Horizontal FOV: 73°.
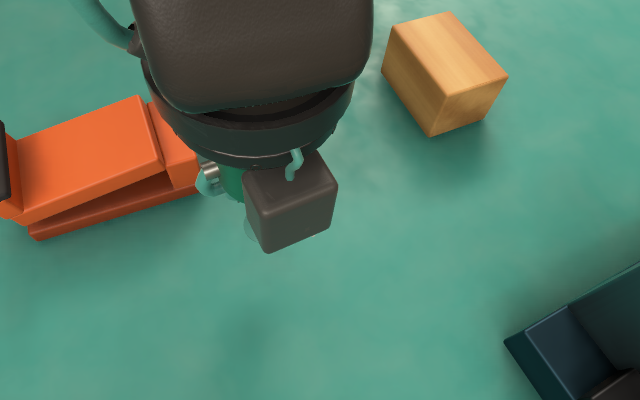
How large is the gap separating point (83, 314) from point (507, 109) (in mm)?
348

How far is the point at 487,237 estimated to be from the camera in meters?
0.30

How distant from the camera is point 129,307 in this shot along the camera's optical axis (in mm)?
257

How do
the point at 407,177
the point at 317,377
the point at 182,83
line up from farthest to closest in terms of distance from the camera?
the point at 407,177 → the point at 317,377 → the point at 182,83

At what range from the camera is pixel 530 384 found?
0.25m

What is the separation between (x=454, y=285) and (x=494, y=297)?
0.03 m

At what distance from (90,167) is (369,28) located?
205mm

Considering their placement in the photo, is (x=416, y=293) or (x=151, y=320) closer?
(x=151, y=320)

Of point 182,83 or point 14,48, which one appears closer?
point 182,83

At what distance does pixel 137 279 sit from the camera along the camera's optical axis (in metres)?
0.27

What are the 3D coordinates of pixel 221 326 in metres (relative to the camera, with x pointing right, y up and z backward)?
(-0.059, -0.075, -0.256)

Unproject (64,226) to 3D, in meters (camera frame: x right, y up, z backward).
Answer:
(-0.161, -0.017, -0.270)

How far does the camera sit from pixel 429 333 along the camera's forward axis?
263 mm

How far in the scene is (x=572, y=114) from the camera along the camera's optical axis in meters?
0.37

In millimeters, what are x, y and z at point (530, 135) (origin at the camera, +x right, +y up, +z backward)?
(171, 53, -351)

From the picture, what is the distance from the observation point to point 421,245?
0.29 metres

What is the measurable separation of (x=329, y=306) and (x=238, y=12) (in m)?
0.20

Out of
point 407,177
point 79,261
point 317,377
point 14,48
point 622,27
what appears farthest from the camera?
point 622,27

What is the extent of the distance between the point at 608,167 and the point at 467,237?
0.465 feet

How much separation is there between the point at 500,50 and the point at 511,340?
27.3cm

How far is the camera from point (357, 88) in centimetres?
36.3

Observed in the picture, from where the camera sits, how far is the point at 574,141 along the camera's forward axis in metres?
0.35

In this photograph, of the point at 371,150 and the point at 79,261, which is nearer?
the point at 79,261
